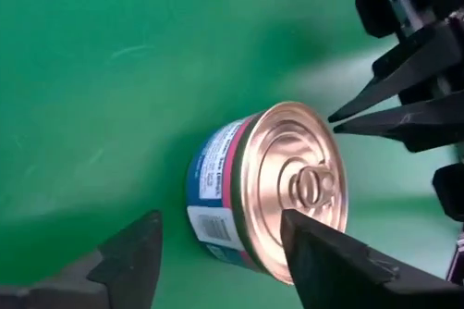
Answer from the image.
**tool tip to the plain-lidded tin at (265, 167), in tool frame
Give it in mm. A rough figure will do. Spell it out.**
nineteen millimetres right / thirteen millimetres up / twenty-one millimetres forward

